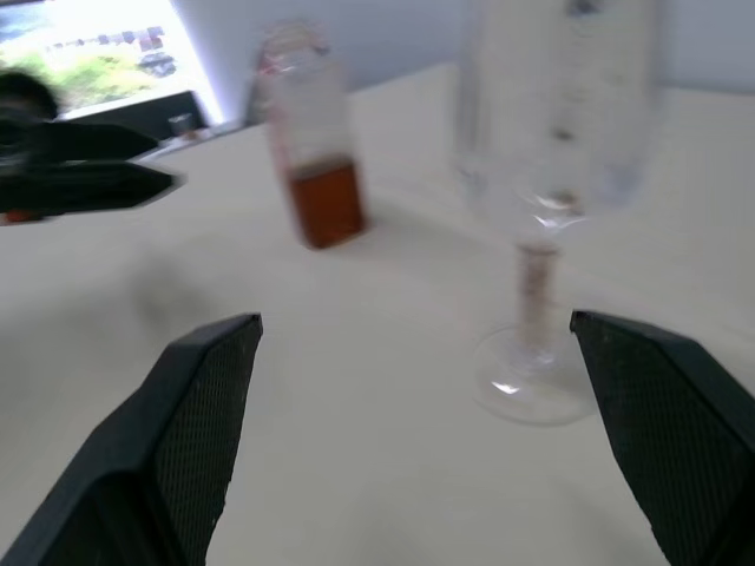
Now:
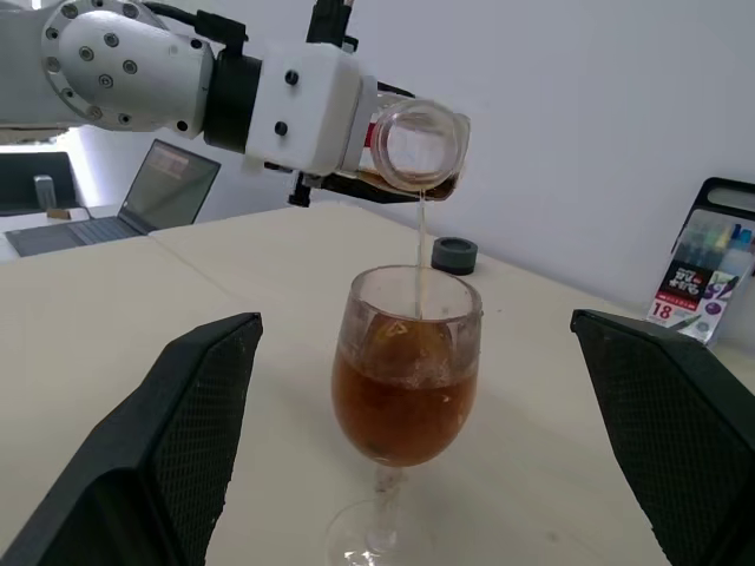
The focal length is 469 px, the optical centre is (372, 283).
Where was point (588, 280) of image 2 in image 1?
out of view
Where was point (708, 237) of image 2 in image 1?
out of view
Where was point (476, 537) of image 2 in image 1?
hidden
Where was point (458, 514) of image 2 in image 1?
hidden
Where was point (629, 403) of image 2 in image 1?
on the gripper
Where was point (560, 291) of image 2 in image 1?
out of view
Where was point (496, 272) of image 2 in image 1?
[681, 96]
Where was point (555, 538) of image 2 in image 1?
out of view
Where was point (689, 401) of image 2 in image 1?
on the gripper
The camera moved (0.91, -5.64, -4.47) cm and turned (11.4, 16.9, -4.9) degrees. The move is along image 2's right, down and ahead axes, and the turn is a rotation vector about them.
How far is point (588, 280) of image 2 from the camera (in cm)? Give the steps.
Same point in image 1: out of view, so can't triangulate
Estimated depth ~ 62.7 cm
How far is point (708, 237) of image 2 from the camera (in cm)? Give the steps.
Same point in image 1: out of view, so can't triangulate
Estimated depth ~ 49.6 cm
